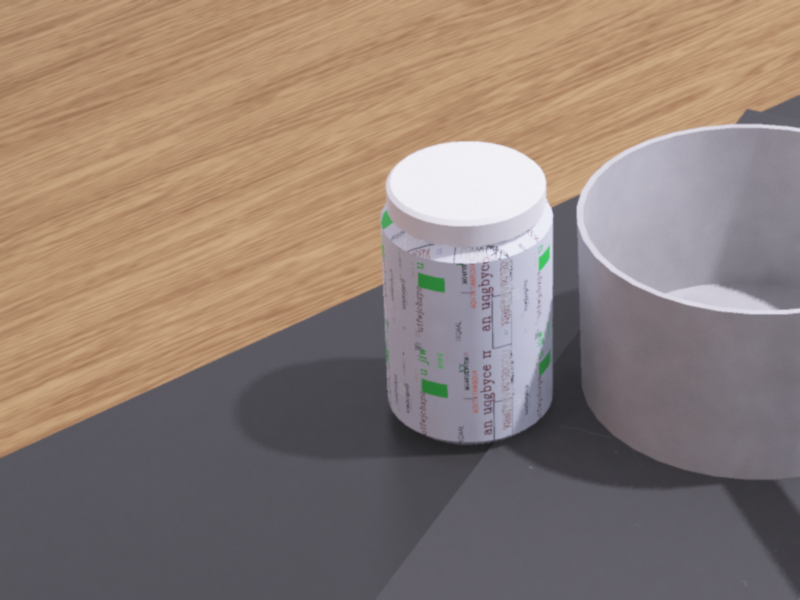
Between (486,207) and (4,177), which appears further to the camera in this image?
(4,177)

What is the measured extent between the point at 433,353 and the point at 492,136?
1849 mm

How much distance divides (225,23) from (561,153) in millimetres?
522

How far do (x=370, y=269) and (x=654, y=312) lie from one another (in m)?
1.648

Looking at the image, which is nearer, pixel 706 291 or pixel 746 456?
pixel 746 456

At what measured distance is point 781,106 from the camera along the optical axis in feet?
5.127

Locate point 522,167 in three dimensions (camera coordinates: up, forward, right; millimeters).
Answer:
(62, 1265, 57)

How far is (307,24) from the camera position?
10.974 feet

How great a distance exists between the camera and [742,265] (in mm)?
1396

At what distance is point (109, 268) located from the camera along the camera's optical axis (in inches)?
114.03

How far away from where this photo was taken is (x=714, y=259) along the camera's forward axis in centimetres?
139.4

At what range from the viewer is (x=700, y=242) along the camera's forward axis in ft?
4.551

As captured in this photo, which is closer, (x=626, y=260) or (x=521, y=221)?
(x=521, y=221)

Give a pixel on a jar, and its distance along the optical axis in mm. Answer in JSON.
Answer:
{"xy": [468, 292], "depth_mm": 1244}

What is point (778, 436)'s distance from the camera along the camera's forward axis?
1255 mm

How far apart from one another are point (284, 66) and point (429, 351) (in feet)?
6.620

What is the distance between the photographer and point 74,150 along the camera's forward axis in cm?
310.7

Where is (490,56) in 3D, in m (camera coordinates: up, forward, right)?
(0.293, 3.261, 0.109)
